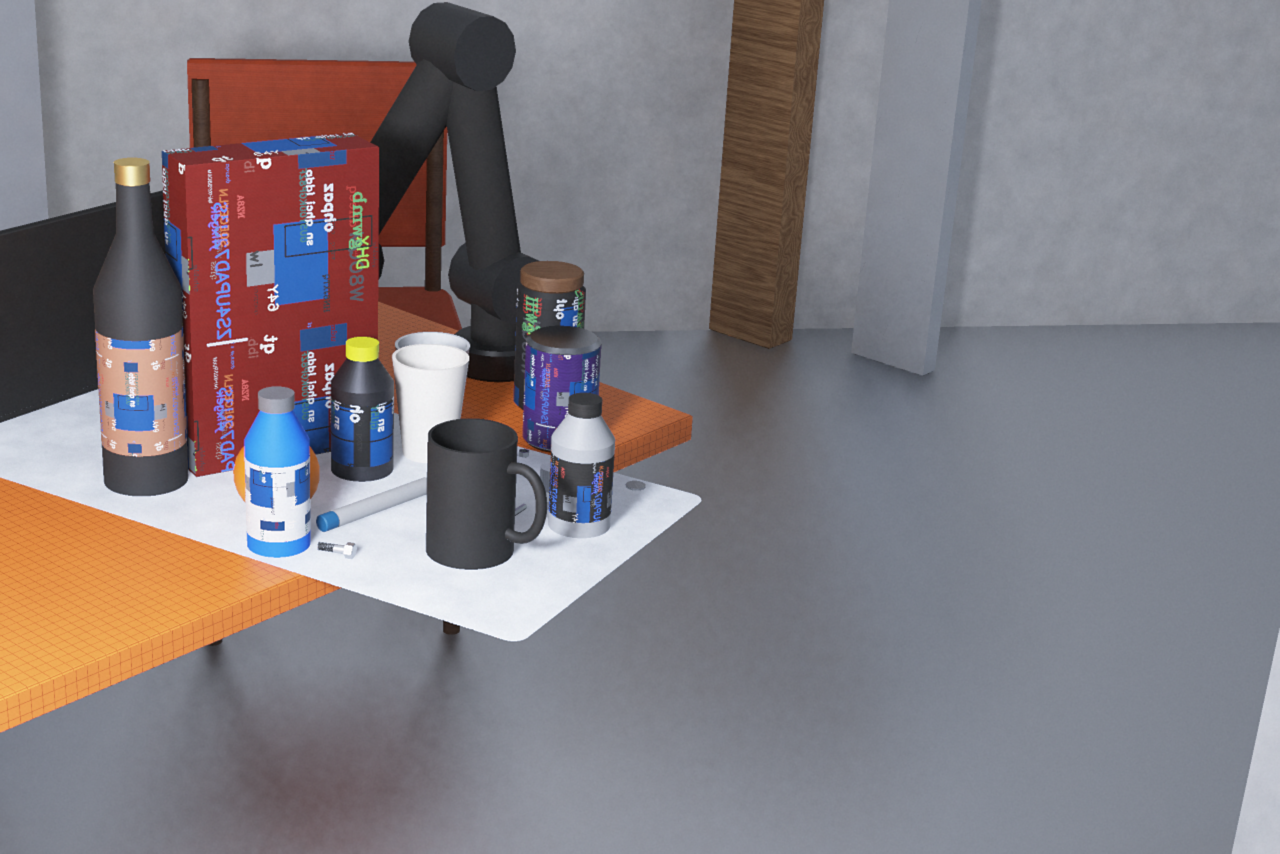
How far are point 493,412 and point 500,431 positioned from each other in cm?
31.1

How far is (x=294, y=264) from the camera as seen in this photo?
173.4 cm

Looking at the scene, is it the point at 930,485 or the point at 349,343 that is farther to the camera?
the point at 930,485

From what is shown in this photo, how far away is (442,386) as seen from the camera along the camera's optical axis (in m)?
1.780

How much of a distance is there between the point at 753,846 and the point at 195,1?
231.9 cm

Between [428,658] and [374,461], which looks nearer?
[374,461]

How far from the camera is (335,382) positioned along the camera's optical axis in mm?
1746

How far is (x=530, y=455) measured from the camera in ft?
6.065

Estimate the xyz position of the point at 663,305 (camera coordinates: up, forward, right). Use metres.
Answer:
(0.288, 4.476, 0.056)

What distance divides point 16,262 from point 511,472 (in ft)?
1.771

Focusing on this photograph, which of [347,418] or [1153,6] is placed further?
[1153,6]

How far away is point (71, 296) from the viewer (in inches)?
72.68

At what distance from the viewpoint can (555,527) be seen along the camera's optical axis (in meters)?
1.690

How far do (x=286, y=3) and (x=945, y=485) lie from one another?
1727mm

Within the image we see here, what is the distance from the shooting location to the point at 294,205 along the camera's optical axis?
1713 millimetres

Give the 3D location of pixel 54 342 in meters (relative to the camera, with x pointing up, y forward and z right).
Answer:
(0.083, 1.856, -0.576)

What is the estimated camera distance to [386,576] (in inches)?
62.78
